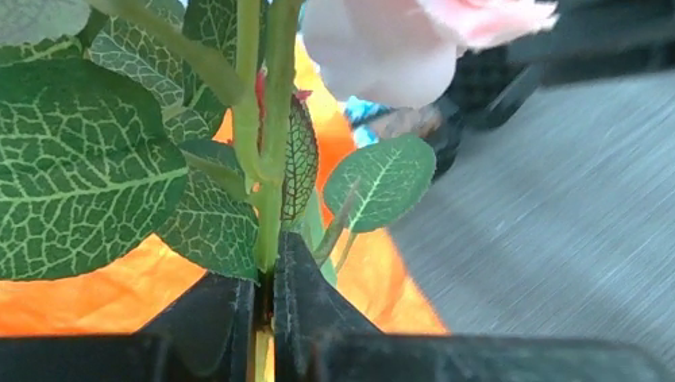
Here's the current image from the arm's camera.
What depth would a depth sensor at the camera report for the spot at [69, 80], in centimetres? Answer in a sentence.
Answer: Its depth is about 8.2 cm.
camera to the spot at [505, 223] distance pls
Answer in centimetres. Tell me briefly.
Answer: Estimated at 55.1 cm.
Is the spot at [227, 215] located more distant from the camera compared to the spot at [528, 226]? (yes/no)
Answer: No.
